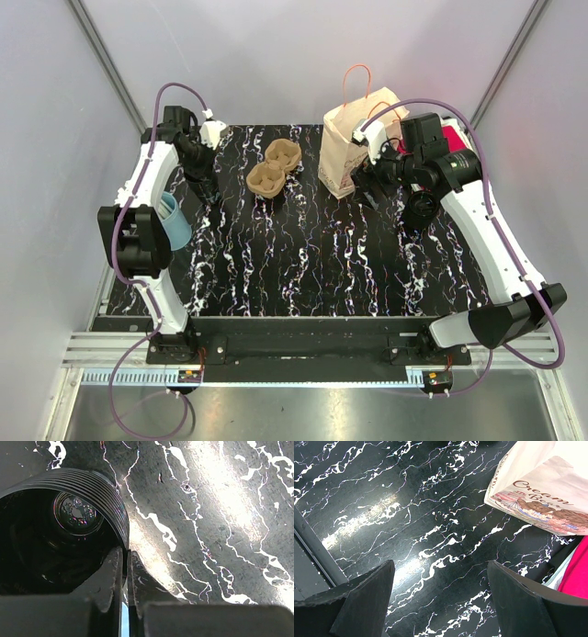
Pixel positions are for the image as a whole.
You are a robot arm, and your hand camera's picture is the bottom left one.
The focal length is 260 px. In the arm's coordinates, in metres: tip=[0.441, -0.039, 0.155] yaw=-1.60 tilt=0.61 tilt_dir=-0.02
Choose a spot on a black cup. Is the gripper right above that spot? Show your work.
Black cup: pixel (16, 540)
Going straight down, the gripper lands at: (129, 507)
Offset right in the picture: about -0.081 m
Offset up in the picture: about -0.004 m
Picture right, in the arm's axes = (cos(yaw), sin(yaw)) = (cos(-1.60), sin(-1.60)) = (-0.029, -1.000)
Picture up, in the arm's axes = (-sin(yaw), cos(yaw)) = (1.000, -0.029)
Move = offset right * picture right + offset up * picture up = -0.081 * (-0.029, -1.000) + (-0.004) * (1.000, -0.029) = (-0.002, 0.081) m
Target = tip + move = (0.441, -0.039) + (-0.002, 0.081) = (0.439, 0.042) m
Length of the move = sqrt((-0.002)^2 + 0.081^2) = 0.081 m
Lined up (within 0.02 m)? 0.081 >= 0.02, so no
